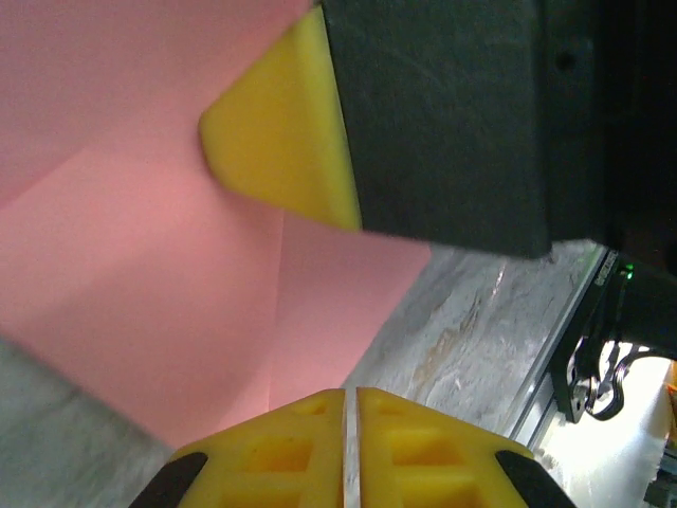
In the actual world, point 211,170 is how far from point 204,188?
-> 0.4 cm
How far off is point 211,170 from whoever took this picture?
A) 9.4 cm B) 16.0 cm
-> A
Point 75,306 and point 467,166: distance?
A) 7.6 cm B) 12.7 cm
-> A
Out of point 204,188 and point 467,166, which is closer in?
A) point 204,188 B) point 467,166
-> B
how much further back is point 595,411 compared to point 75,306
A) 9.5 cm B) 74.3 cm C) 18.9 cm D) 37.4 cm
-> C
